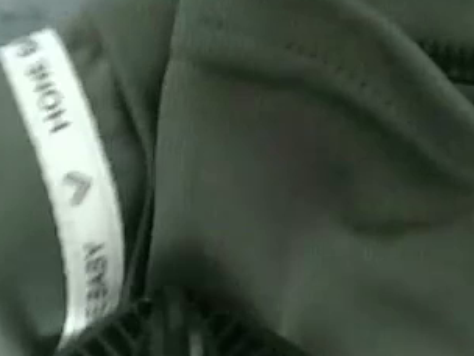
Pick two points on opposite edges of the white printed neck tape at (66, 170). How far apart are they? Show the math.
True span ≈ 5.0 cm
Edge pixels: (37, 33), (99, 320)
Span in pixels = √((99 − 37)² + (320 − 33)²) = 294 px
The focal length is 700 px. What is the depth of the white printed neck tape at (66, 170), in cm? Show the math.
Distance from the camera = focal length × true span ÷ span in pixels = 700 × 5.0 ÷ 294 = 11.9 cm
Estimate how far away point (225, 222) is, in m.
0.122
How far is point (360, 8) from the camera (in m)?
0.114
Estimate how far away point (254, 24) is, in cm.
11.6
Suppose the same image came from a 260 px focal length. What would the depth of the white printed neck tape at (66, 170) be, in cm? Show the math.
Distance from the camera = focal length × true span ÷ span in pixels = 260 × 5.0 ÷ 294 = 4.4 cm
